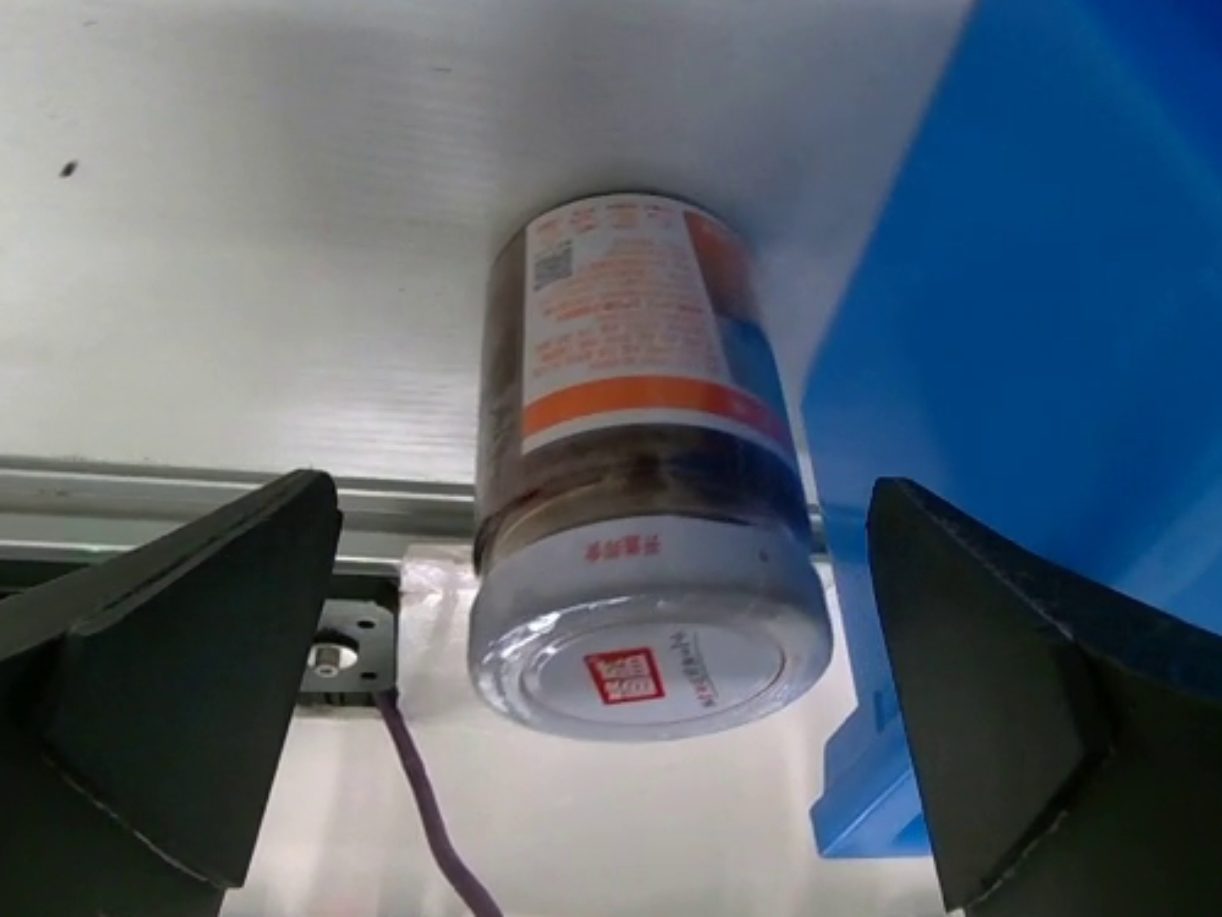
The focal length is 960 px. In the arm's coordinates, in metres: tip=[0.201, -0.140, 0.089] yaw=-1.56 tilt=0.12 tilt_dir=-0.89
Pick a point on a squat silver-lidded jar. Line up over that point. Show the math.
Squat silver-lidded jar: pixel (646, 502)
Spot straight below the gripper: (597, 496)
Gap right in the image ≈ 0.007 m
Gap up in the image ≈ 0.004 m
Image right, in the arm's axes = (cos(yaw), sin(yaw)) = (cos(-1.56), sin(-1.56)) = (0.011, -1.000)
Image up, in the arm's axes = (-sin(yaw), cos(yaw)) = (1.000, 0.011)
Move = gap right * image right + gap up * image up = 0.007 * (0.011, -1.000) + 0.004 * (1.000, 0.011) = (0.004, -0.007) m
New position = tip + move = (0.201, -0.140) + (0.004, -0.007) = (0.205, -0.147) m
Distance to move = sqrt(0.004^2 + (-0.007)^2) = 0.008 m
Lined up to begin with (within 0.02 m)? 0.008 < 0.02, so yes
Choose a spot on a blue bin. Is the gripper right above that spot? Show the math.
Blue bin: pixel (1140, 282)
Spot straight below the gripper: (597, 496)
Gap right in the image ≈ 0.067 m
Gap up in the image ≈ 0.044 m
Image right, in the arm's axes = (cos(yaw), sin(yaw)) = (cos(-1.56), sin(-1.56)) = (0.011, -1.000)
Image up, in the arm's axes = (-sin(yaw), cos(yaw)) = (1.000, 0.011)
Move = gap right * image right + gap up * image up = 0.067 * (0.011, -1.000) + 0.044 * (1.000, 0.011) = (0.045, -0.067) m
New position = tip + move = (0.201, -0.140) + (0.045, -0.067) = (0.246, -0.207) m
Distance to move = sqrt(0.045^2 + (-0.067)^2) = 0.081 m
Lined up (within 0.02 m)? 0.081 >= 0.02, so no
